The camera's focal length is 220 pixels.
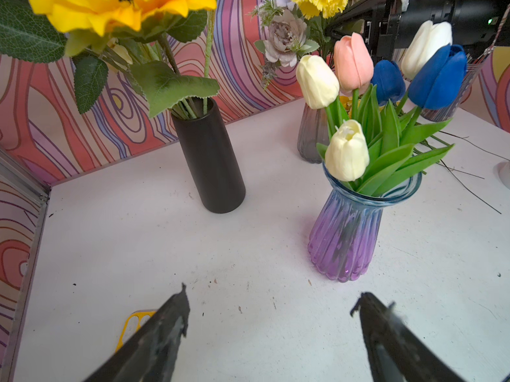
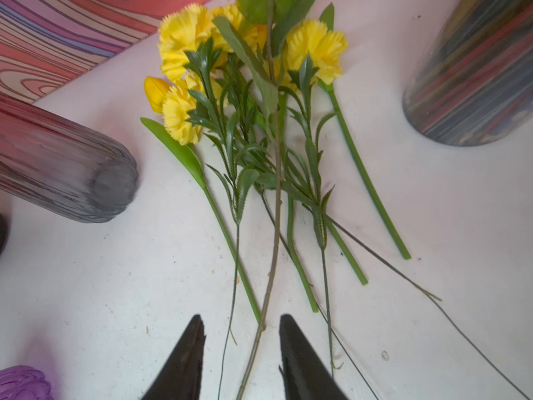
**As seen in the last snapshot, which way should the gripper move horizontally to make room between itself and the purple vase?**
Right.

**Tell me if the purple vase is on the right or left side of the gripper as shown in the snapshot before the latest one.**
Right.

